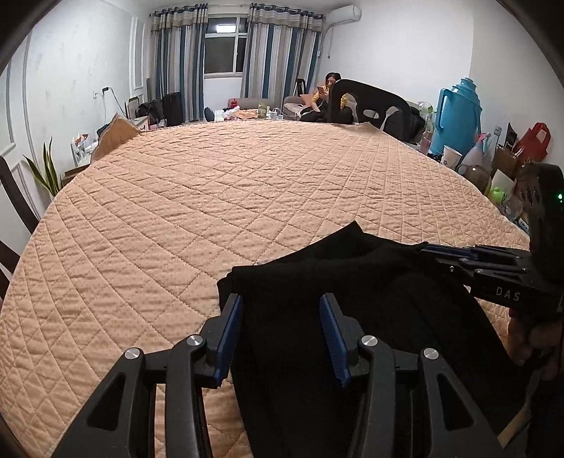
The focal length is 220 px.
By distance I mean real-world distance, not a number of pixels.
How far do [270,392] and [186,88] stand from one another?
4409 mm

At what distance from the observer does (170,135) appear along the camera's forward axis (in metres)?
0.432

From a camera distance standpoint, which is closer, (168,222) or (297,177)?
(168,222)

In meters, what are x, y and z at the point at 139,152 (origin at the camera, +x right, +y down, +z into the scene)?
(-0.284, -0.183, 0.349)

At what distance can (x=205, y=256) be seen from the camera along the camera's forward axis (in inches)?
6.97

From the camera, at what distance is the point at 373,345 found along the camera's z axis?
7.3 centimetres

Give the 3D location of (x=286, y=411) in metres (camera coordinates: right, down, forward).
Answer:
(0.004, 0.087, 0.087)

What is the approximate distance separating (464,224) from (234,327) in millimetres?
393

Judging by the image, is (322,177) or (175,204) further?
(322,177)

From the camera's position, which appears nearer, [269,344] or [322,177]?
[269,344]

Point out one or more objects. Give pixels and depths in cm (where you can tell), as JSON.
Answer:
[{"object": "person", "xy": [322, 101], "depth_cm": 208.4}, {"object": "quilted peach cloth", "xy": [229, 197], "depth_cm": 24.3}, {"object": "plant", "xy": [49, 173]}, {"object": "blue thermos", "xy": [455, 113]}]

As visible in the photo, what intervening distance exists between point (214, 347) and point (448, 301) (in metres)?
0.178

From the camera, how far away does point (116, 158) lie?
0.331m

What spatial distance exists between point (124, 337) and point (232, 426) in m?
0.094

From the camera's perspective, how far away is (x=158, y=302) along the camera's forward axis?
13.9cm

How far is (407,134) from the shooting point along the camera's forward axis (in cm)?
70.9

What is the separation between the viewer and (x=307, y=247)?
0.182m

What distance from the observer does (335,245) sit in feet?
0.580
